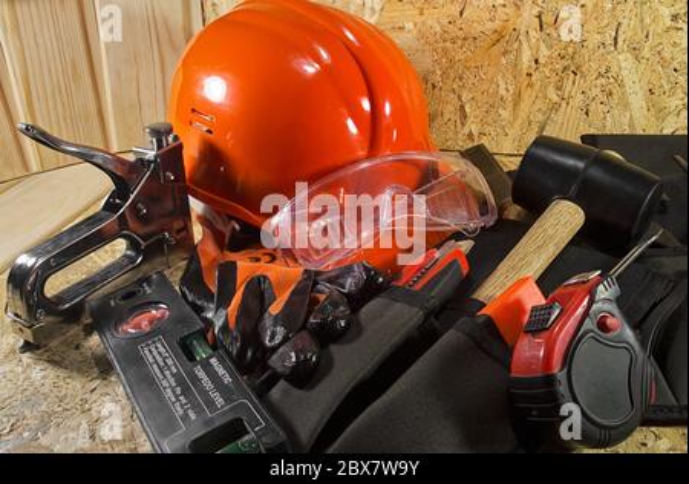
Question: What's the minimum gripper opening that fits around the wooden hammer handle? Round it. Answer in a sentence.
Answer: The real width of the wooden hammer handle is roughly 0.03 m.

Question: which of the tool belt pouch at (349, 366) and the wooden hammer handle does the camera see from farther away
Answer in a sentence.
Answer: Of the tool belt pouch at (349, 366) and the wooden hammer handle, the camera is farther from the wooden hammer handle.

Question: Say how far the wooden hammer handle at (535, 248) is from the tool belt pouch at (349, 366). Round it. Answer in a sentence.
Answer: The Euclidean distance from the wooden hammer handle at (535, 248) to the tool belt pouch at (349, 366) measures 0.22 m.

